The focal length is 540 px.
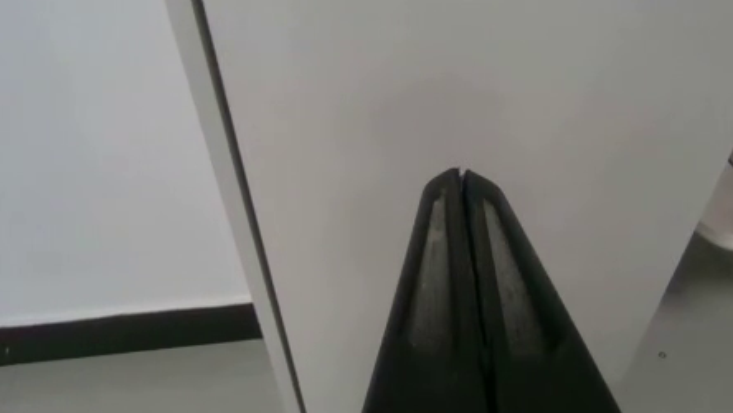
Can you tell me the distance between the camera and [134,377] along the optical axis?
70.5 centimetres

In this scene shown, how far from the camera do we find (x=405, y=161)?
0.215 m

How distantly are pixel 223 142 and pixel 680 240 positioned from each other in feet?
0.808

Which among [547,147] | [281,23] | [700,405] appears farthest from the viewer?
[700,405]

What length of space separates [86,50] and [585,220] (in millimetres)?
436

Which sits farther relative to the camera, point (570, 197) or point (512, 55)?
point (570, 197)

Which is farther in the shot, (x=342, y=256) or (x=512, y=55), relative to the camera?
(x=342, y=256)

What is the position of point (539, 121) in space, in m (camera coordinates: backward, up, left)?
(-0.219, 0.035, -0.072)

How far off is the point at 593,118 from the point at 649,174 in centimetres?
5.3

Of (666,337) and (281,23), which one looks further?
(666,337)

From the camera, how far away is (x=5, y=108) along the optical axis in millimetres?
516

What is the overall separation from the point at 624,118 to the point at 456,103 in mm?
79

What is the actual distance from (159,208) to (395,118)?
459 mm

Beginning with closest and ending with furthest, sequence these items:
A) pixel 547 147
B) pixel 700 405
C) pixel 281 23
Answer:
pixel 281 23
pixel 547 147
pixel 700 405

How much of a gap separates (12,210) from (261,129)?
0.503 meters

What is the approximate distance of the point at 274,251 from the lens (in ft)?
0.783

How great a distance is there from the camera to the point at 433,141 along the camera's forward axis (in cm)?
21.2

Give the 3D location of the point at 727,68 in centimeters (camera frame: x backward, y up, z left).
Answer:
(-21.3, 5.8, -15.2)

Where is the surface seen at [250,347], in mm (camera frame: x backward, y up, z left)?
(-725, -185, 150)

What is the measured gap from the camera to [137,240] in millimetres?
626

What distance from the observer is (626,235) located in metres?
0.276

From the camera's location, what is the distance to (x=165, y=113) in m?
0.527

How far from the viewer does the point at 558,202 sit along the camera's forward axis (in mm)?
250
